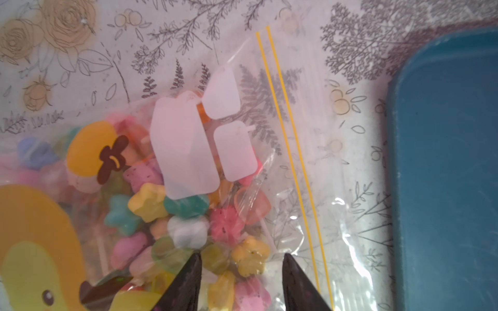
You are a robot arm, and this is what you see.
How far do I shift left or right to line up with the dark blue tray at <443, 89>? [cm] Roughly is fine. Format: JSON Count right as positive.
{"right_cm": 12}
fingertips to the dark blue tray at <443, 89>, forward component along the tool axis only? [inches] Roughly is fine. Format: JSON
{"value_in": 2}
